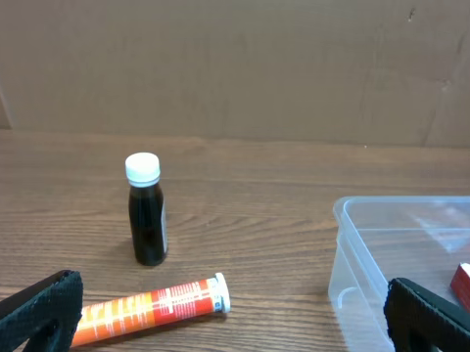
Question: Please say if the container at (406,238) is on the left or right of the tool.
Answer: That's right.

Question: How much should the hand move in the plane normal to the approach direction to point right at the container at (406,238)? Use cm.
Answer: You'd move 15.5 centimetres right and 10.1 centimetres down.

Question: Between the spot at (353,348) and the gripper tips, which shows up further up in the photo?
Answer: In the photo, the gripper tips appear further up.

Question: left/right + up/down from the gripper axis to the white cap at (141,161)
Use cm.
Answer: Shift 8.3 centimetres left and 4.1 centimetres down.

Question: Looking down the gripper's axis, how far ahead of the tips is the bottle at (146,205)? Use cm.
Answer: Something like 17.9 centimetres.

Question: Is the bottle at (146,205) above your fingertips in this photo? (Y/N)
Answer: Y.

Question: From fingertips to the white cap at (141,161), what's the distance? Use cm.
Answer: About 21.3 centimetres straight-line.

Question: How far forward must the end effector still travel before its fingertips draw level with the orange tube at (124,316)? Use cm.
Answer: 10.3 centimetres forward.

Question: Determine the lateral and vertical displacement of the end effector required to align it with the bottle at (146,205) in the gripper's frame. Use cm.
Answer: Shift 8.0 centimetres left and 7.9 centimetres down.

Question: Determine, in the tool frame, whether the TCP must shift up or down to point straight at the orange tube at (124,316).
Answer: Move down.

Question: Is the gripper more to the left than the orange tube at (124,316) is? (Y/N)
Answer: N.

